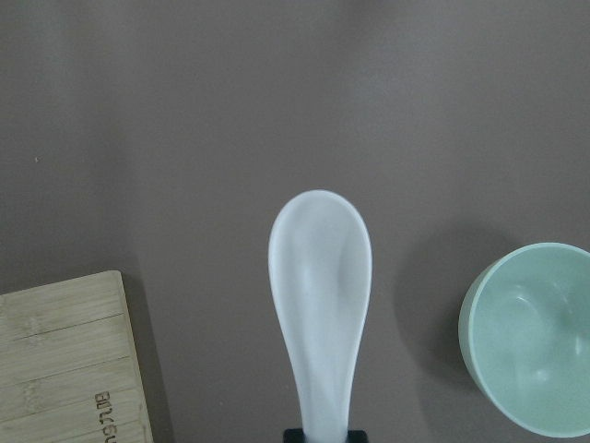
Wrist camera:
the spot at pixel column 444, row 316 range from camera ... 35.1 centimetres
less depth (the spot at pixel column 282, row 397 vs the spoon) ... the spoon
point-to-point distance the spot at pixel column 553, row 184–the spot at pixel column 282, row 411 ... 30.4 centimetres
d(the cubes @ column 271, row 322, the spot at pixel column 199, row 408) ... no cubes in this image
